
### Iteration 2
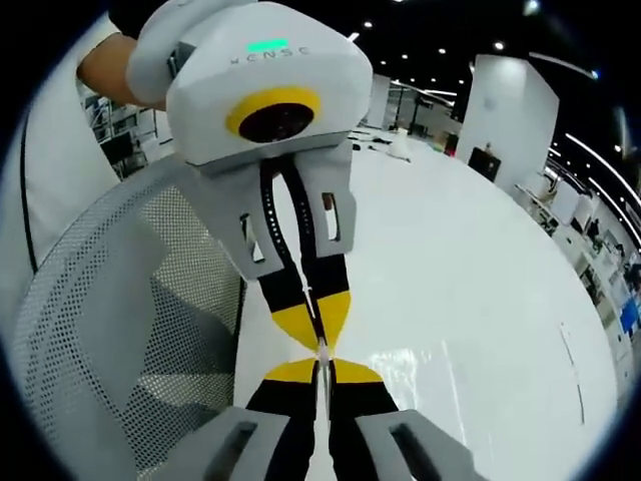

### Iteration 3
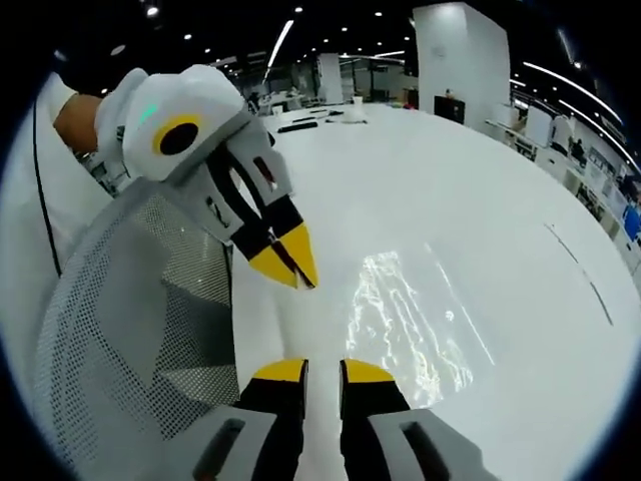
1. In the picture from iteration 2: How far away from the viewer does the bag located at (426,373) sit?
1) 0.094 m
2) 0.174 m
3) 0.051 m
2)

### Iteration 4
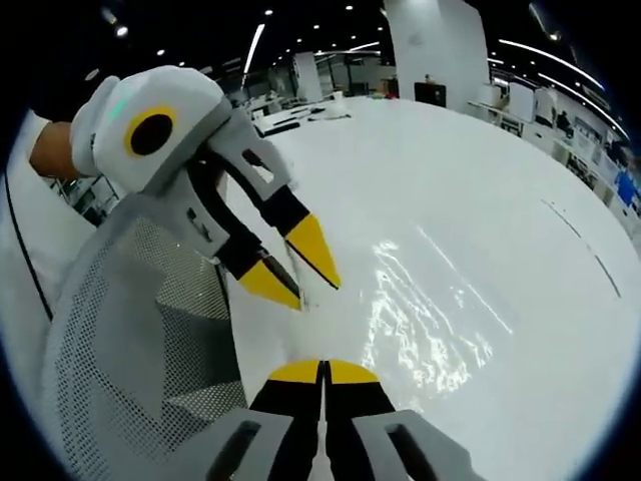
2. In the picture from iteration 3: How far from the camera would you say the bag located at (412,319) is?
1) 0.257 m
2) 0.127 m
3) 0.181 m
3)
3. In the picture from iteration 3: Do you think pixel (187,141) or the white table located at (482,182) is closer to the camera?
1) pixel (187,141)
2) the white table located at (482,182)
1)
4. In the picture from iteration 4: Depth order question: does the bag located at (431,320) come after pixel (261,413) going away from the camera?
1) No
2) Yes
2)
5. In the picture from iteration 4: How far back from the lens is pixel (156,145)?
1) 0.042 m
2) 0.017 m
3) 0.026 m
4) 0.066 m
4)
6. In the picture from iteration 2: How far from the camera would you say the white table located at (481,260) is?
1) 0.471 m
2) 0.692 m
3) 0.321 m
3)
